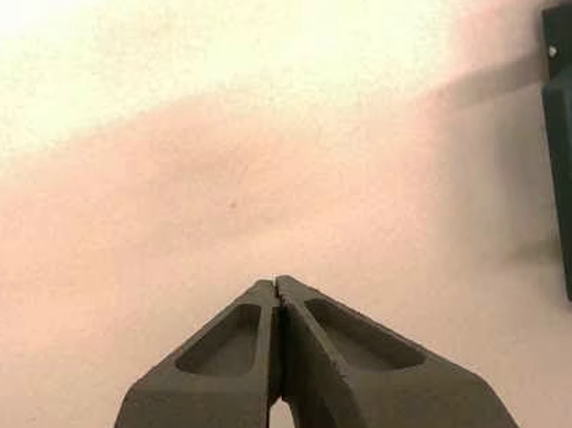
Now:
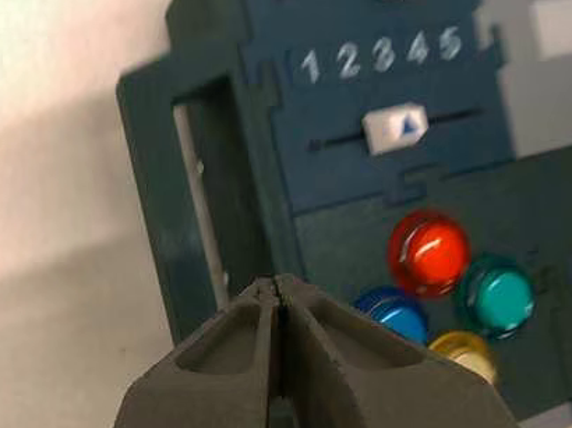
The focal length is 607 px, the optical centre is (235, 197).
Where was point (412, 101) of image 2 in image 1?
out of view
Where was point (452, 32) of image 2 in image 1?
out of view
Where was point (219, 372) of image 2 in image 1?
on the gripper
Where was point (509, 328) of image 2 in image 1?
out of view
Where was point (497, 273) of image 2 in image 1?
out of view
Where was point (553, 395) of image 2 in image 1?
out of view
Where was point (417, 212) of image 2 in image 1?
out of view
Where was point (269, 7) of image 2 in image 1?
out of view
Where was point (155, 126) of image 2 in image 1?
out of view
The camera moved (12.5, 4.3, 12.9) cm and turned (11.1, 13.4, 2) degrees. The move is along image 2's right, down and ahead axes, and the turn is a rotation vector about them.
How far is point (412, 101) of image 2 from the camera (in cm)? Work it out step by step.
In image 1: out of view, so can't triangulate
Depth ≈ 23.0 cm
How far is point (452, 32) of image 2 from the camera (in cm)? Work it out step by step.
In image 1: out of view, so can't triangulate
Depth ≈ 23.7 cm
